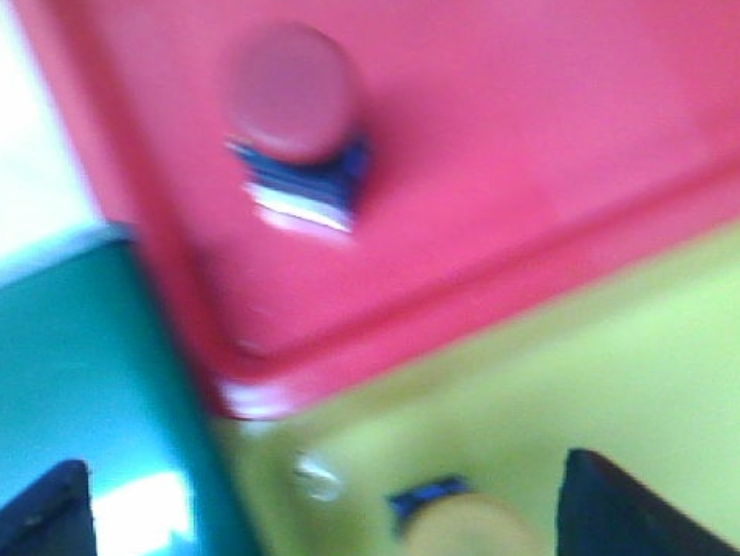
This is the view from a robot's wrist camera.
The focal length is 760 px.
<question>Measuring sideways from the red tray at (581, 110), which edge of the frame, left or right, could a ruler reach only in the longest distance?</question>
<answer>left</answer>
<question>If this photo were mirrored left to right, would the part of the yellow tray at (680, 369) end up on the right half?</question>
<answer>no</answer>
